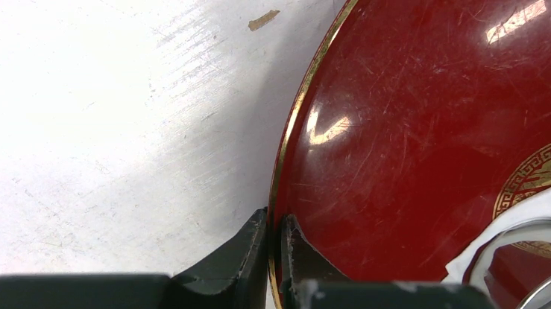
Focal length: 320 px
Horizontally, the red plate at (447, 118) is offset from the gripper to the right.
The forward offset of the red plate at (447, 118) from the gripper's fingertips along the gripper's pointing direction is 1 inch.
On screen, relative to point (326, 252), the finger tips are higher.
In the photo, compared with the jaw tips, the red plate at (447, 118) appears higher.
